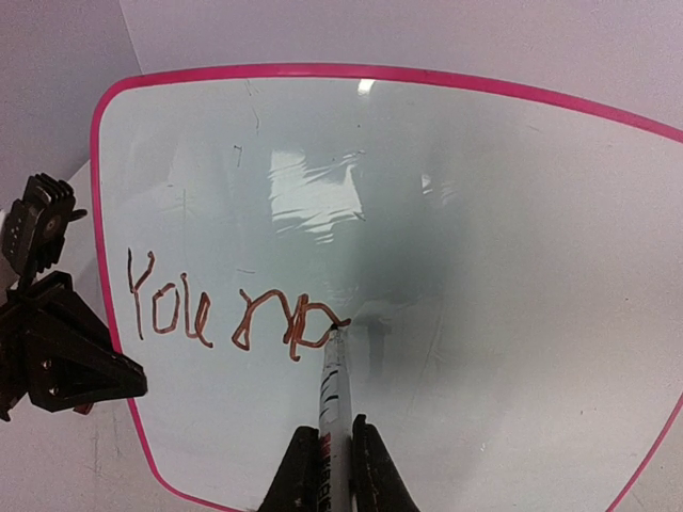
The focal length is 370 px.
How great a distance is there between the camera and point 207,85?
5.24 inches

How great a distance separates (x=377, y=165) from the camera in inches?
5.33

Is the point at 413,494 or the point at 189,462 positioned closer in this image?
the point at 413,494

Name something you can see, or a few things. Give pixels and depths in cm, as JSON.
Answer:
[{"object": "marker", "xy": [333, 389], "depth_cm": 11.0}]

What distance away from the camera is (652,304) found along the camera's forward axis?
13.3 centimetres

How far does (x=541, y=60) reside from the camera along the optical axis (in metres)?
0.360

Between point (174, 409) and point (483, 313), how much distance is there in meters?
0.178

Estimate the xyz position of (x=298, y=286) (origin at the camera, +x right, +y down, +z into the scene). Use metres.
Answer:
(-0.015, 0.012, 0.156)

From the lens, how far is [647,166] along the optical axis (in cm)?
11.6

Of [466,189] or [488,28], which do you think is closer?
[466,189]

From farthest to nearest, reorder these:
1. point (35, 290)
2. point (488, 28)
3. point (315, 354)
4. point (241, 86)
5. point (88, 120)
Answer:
point (88, 120), point (488, 28), point (35, 290), point (315, 354), point (241, 86)

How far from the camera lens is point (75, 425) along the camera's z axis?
0.909 ft

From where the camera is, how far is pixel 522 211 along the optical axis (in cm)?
13.2

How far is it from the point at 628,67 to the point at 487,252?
410 millimetres

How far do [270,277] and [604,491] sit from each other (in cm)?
26.7

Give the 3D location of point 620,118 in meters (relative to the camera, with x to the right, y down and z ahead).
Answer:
(0.118, -0.057, 0.112)

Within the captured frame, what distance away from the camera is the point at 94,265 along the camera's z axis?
1.306 feet

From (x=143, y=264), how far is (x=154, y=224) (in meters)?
0.022
